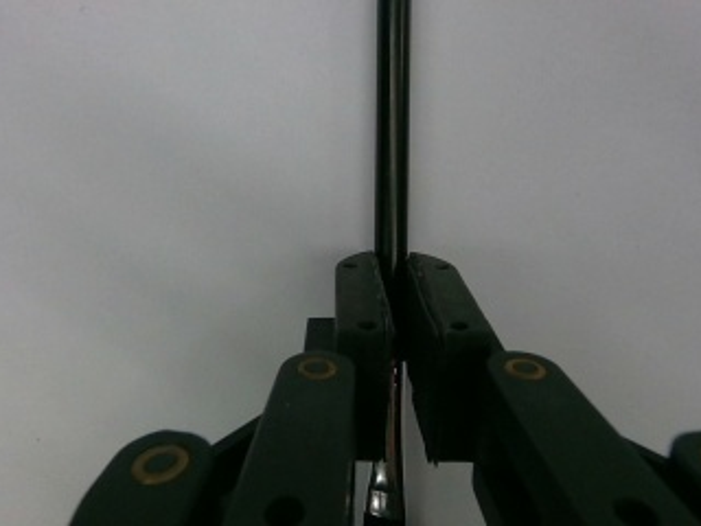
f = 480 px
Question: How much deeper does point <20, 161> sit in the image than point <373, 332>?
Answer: Around 3.8 cm

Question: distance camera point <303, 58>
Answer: Around 11.0 cm

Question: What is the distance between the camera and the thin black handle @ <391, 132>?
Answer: Around 10.4 cm

